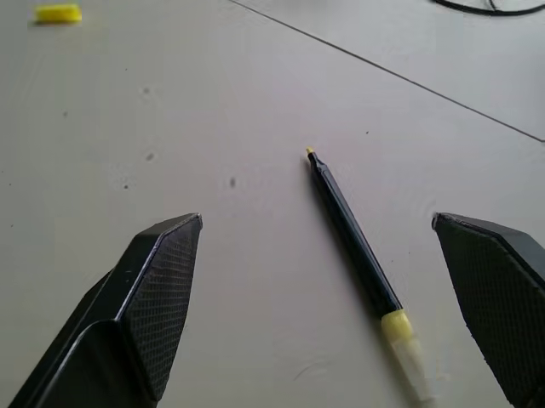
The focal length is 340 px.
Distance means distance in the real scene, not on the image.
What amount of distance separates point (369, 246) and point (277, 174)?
6.6 cm

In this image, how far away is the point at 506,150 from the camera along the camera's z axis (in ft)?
0.71

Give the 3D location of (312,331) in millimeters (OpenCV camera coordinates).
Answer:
(19, 57, 148)

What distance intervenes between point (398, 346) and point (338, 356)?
26mm

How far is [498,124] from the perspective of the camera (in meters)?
0.23

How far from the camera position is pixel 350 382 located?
13.7 centimetres

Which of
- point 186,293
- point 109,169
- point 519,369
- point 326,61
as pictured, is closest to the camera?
point 519,369

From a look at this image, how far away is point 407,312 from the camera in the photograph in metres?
0.15

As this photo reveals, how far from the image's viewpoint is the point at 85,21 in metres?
0.28

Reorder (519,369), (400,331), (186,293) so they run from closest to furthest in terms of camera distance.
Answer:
(519,369), (186,293), (400,331)

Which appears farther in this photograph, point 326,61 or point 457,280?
point 326,61

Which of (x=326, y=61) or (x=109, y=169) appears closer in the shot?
(x=109, y=169)

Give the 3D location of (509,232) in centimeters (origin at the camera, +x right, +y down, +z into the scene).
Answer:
(5.4, 0.6, 7.4)

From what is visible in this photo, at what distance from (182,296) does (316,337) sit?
0.272 ft

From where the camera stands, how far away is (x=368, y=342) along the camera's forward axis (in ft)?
0.48

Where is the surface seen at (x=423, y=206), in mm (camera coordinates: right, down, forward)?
(86, 2, 185)

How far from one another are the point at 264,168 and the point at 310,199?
3.3 cm

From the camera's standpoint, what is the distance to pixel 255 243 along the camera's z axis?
6.75 inches

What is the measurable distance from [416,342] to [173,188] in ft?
0.47

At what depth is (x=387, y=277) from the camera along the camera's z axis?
0.532 ft

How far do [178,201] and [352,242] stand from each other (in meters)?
0.10

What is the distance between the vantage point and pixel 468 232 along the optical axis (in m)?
0.08

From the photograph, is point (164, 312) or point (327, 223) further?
point (327, 223)
